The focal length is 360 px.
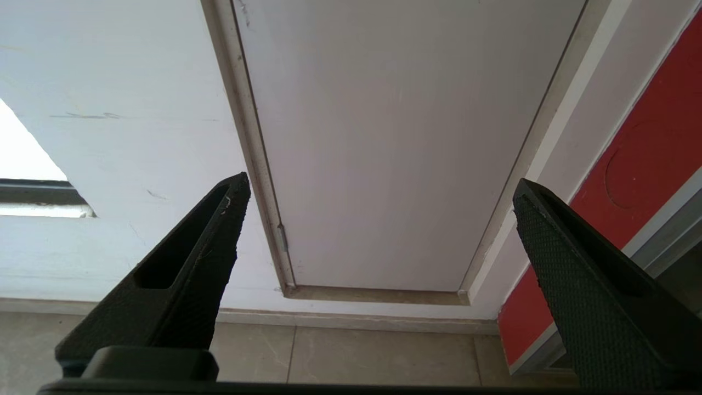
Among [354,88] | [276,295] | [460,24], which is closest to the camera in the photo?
[460,24]

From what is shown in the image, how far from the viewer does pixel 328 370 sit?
1107 mm

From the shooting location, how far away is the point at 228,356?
1130 mm

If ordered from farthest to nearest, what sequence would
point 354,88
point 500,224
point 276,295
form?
1. point 276,295
2. point 500,224
3. point 354,88

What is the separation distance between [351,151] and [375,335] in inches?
28.60

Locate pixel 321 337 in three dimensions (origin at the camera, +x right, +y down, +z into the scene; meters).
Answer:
(-0.102, 0.462, 1.172)

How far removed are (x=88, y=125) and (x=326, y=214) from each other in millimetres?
502

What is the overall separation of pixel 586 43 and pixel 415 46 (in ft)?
0.849

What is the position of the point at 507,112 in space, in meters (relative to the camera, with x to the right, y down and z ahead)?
(0.276, -0.152, 0.633)

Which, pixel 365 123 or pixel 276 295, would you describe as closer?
pixel 365 123

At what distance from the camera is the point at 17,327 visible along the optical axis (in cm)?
119.5

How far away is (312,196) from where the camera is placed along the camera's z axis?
80.6 centimetres

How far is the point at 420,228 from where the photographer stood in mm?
874

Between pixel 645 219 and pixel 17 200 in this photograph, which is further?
pixel 17 200

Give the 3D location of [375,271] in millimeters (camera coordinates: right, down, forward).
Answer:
(69, 212, 1021)

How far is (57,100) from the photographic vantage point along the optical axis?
0.621 metres

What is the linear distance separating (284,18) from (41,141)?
0.549 metres

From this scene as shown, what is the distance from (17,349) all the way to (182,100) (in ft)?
3.836

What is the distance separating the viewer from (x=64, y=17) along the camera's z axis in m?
0.519

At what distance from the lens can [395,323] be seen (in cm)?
115.7

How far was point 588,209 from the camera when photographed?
2.191 ft

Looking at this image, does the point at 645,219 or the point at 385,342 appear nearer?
the point at 645,219

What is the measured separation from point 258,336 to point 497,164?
922 mm
